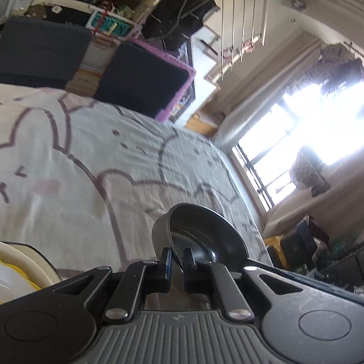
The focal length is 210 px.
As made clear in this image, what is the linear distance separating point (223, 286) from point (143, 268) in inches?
1.53

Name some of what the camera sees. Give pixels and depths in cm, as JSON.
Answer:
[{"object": "bear-print tablecloth", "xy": [66, 174], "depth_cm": 32.6}, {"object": "cream dish", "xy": [11, 252], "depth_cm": 14.9}]

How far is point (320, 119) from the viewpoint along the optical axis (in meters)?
2.047

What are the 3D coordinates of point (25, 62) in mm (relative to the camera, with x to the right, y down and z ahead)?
(-612, -503, 557)

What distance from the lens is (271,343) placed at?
40 mm

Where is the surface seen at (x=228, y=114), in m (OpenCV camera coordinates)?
(0.663, -0.976, 2.842)

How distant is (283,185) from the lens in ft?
7.858

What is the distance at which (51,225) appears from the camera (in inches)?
10.09

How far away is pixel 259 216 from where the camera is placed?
8.054 ft

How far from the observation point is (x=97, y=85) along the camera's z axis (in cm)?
179.1

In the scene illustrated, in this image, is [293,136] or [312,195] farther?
[293,136]

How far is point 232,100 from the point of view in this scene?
2988mm

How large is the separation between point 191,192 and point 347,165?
1899mm

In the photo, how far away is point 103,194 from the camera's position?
0.350m

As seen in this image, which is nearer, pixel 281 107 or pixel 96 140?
pixel 96 140

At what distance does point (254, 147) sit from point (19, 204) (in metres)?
3.016

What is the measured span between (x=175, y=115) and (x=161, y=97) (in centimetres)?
155.4

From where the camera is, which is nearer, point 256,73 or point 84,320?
point 84,320
